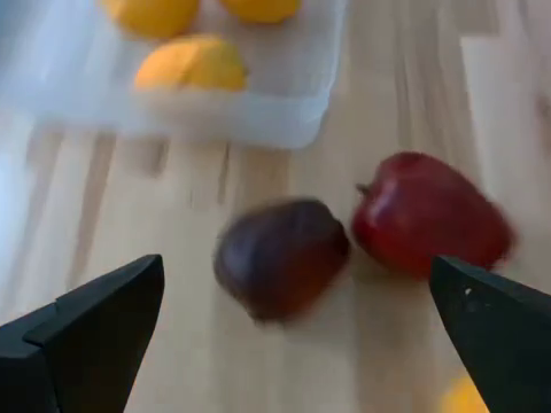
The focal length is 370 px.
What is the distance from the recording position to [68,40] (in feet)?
1.06

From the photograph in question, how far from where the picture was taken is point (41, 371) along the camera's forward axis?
0.06 meters

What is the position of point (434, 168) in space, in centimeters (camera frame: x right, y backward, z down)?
(8.7, -20.6, -2.1)

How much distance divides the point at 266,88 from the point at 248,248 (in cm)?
15.5

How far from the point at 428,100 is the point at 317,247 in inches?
6.44

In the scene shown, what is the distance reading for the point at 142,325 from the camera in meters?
0.09

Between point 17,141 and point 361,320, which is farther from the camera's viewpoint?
point 17,141

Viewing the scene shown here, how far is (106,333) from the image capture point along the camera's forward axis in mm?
75

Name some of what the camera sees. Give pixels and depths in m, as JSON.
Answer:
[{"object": "rounded fruit", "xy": [280, 258], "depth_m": 0.185}]

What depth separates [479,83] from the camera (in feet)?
0.93

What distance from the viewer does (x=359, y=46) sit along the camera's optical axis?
0.30 meters

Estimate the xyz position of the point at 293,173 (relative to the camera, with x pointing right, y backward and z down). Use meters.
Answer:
(0.013, -0.266, -0.023)

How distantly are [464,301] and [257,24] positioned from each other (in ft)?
0.96

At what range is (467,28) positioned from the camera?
303mm

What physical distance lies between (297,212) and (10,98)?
0.27m

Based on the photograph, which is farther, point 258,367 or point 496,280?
point 258,367

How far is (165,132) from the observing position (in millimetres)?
273

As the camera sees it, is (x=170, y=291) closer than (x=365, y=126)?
Yes
